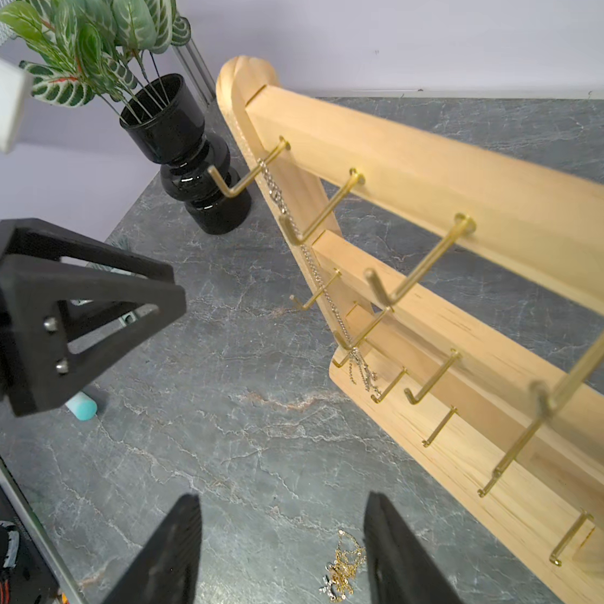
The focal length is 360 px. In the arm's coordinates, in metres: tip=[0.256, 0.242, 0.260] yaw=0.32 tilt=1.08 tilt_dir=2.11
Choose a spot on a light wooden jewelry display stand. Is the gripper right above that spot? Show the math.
Light wooden jewelry display stand: at (544, 236)
Where the gripper would land: (398, 551)
Error right in the picture ≈ 0.074 m
Error up in the picture ≈ 0.050 m
Picture right, in the arm's axes = (cos(yaw), sin(yaw)) = (cos(0.32), sin(0.32)) = (0.949, 0.315)
Picture up, in the arm's axes = (-sin(yaw), cos(yaw)) = (-0.315, 0.949)
Move = error right × picture right + error up × picture up = 0.074 × (0.949, 0.315) + 0.050 × (-0.315, 0.949) = (0.054, 0.071) m
New position = tip + move = (0.256, 0.242) + (0.054, 0.071) = (0.310, 0.313) m
Length of the move = √(0.054² + 0.071²) = 0.089 m
Lined up (within 0.02 m)? 0.089 ≥ 0.02, so no
